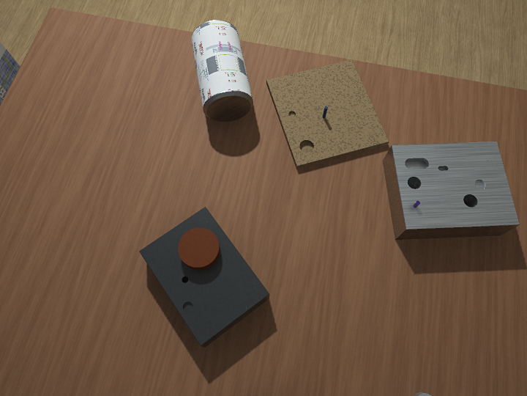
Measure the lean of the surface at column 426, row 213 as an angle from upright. 90 degrees.
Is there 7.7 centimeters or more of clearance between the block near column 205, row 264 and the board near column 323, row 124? Yes.
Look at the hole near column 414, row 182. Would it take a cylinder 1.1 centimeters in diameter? Yes.
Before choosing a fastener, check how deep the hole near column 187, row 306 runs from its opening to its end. 0.3 centimeters.
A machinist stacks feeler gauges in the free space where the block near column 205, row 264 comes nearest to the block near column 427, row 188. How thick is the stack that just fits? 17.0 centimeters.
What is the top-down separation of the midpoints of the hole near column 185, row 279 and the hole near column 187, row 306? 3.0 centimeters.
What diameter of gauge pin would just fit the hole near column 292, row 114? 0.9 centimeters.
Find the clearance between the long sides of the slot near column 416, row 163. 1.5 centimeters.
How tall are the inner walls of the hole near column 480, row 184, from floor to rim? 0.3 centimeters.
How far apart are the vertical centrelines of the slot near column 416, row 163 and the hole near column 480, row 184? 7.6 centimeters.
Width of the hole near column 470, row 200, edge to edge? 1.6 centimeters.
